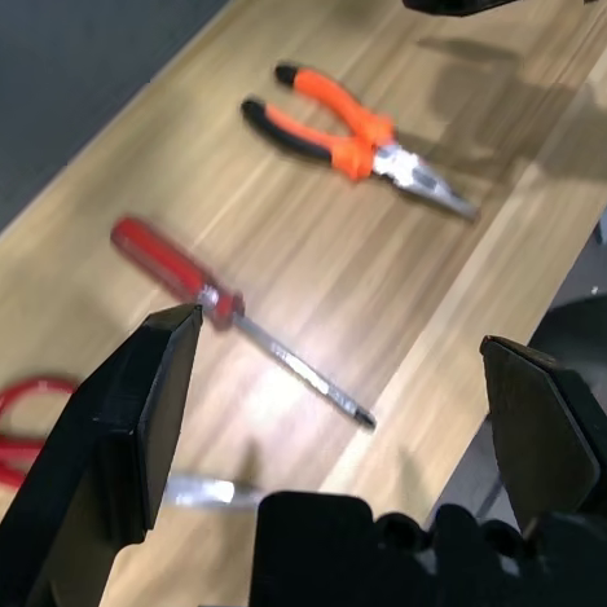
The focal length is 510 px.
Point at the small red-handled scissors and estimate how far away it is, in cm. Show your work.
Position in the image: (372, 152)
Opposite edges: (351, 176), (381, 115)
Apparent span = √((381 − 351)² + (176 − 115)²) = 68 px
True span ≈ 4.4 cm
Distance = focal length × true span ÷ apparent span = 510 × 4.4 ÷ 68 = 33.0 cm
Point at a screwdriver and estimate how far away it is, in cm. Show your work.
Position in the image: (136, 238)
Opposite edges: (115, 224), (374, 422)
Apparent span = √((374 − 115)² + (422 − 224)²) = 326 px
True span ≈ 18.3 cm
Distance = focal length × true span ÷ apparent span = 510 × 18.3 ÷ 326 = 28.6 cm
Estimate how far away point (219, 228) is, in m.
0.313
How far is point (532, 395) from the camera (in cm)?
9.9
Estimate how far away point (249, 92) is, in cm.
34.1
